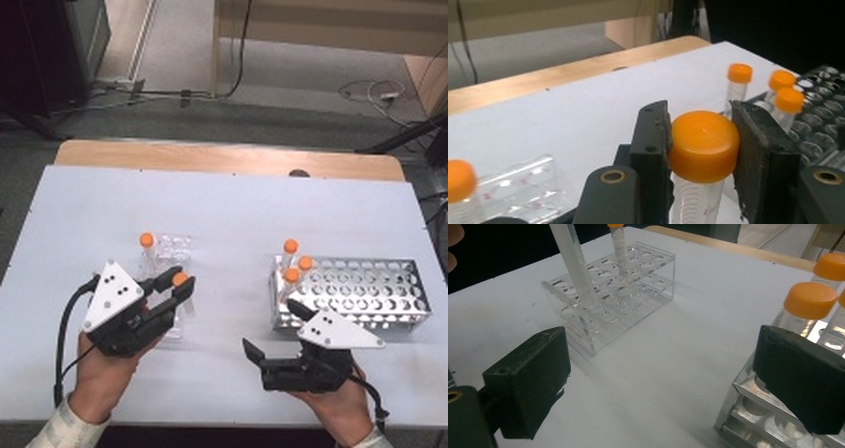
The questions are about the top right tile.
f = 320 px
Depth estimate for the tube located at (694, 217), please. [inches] 4.0 in
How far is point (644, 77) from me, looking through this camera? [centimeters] 52.0 cm
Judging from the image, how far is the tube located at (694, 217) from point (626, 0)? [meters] 1.796 m
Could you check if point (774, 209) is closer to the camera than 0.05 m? no
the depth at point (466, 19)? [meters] 1.406 m
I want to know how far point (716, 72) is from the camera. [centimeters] 55.3 cm
